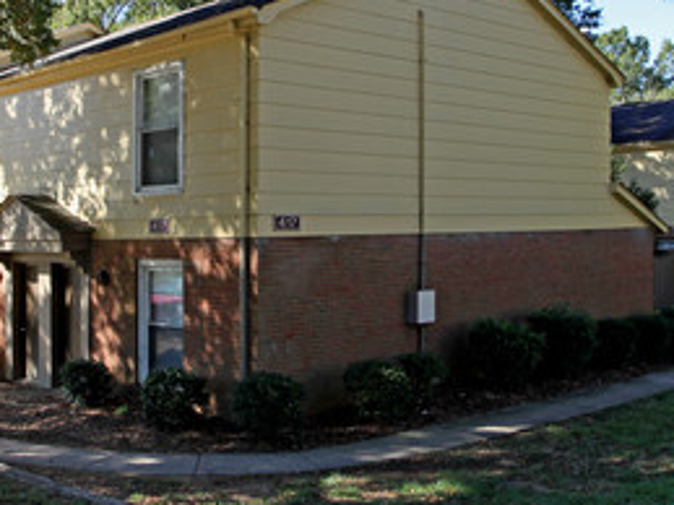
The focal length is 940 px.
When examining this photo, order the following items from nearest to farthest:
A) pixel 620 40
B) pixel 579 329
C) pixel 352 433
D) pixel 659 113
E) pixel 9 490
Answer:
pixel 9 490, pixel 352 433, pixel 579 329, pixel 659 113, pixel 620 40

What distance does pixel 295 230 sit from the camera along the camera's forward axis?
1274cm

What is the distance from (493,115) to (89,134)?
6.85 metres

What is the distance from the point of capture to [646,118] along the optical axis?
36783 millimetres

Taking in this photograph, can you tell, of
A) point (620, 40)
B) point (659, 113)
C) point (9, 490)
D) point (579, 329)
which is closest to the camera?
point (9, 490)

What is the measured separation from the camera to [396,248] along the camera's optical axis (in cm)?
1447

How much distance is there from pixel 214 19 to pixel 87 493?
6.43m

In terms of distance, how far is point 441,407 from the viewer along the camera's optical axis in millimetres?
14567

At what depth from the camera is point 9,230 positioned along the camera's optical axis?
1562 centimetres

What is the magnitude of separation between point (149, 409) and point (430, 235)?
5.24 metres

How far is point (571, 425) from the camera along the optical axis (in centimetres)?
1353

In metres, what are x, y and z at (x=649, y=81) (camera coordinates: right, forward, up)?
(24.73, 80.06, 13.98)

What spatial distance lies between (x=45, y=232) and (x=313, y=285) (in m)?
4.67

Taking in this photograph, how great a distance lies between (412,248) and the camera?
48.4 ft

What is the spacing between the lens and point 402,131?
47.8 ft

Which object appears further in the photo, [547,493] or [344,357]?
[344,357]

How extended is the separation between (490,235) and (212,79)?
594 centimetres

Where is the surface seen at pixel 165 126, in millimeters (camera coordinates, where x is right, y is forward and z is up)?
(-2592, 13825, 1901)

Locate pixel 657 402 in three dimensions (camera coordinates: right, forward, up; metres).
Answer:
(4.68, 15.25, -2.19)

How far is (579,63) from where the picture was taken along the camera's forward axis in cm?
1857

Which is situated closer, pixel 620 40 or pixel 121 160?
pixel 121 160

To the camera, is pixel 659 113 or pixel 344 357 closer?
pixel 344 357

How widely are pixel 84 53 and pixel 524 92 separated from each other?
7.78m
